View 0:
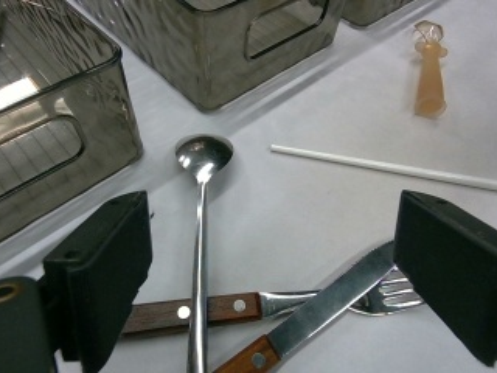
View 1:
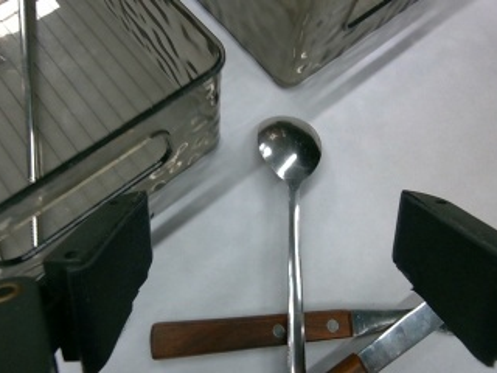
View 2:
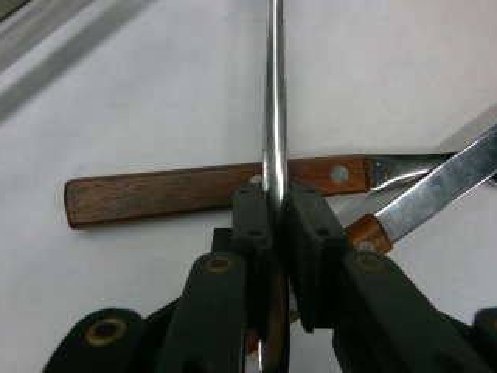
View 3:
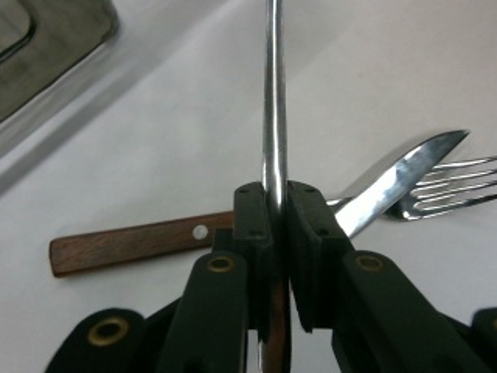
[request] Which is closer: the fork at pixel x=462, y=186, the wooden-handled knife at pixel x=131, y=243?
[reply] the wooden-handled knife
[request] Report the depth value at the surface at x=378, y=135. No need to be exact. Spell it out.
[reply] one hundred sixty-eight millimetres
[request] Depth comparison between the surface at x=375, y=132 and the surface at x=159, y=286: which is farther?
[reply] the surface at x=375, y=132
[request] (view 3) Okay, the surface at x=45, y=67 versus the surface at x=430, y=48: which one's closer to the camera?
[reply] the surface at x=45, y=67
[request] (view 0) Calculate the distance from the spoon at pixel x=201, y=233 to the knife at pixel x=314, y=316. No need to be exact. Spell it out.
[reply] seventy-two millimetres
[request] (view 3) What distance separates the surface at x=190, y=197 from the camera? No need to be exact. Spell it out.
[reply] one hundred fifty-three millimetres
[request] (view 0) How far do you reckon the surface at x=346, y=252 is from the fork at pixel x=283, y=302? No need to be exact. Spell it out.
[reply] forty-nine millimetres
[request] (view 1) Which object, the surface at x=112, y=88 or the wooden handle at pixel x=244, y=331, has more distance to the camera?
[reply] the surface at x=112, y=88
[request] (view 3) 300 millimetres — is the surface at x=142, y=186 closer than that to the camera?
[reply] yes
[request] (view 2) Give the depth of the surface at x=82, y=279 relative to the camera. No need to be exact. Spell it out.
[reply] one hundred eleven millimetres
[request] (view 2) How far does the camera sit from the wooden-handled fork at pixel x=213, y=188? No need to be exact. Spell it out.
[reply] one hundred nine millimetres
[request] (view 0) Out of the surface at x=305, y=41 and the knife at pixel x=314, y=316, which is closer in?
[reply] the knife at pixel x=314, y=316
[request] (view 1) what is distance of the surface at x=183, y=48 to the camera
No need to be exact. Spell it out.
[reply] one hundred fifty-seven millimetres
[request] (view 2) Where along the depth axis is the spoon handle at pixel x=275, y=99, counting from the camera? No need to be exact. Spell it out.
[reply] one hundred six millimetres
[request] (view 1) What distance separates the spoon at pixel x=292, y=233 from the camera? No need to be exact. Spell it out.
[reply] one hundred eighty-one millimetres
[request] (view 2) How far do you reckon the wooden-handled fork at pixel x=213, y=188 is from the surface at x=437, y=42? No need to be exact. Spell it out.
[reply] ninety-nine millimetres
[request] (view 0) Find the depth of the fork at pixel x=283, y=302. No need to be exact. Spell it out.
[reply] one hundred seventy-one millimetres
